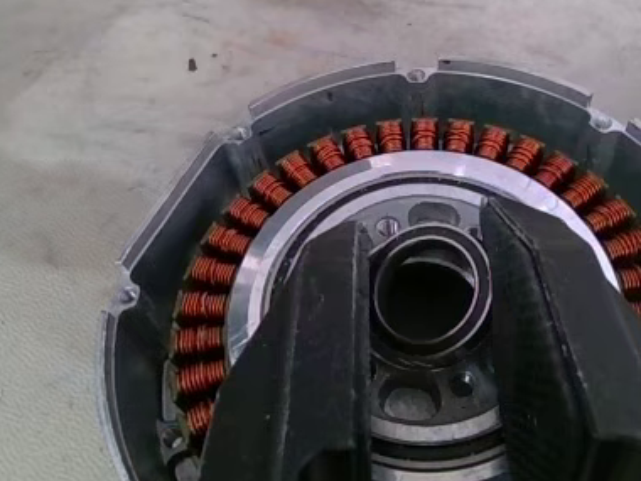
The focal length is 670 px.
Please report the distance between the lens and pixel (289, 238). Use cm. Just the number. 11.1
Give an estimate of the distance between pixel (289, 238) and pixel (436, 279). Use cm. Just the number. 2.5
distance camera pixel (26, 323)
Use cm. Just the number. 13.7
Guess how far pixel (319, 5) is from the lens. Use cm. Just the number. 17.3
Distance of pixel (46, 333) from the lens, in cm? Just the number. 13.6
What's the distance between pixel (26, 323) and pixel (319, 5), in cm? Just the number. 10.4
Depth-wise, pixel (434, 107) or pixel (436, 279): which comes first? pixel (436, 279)
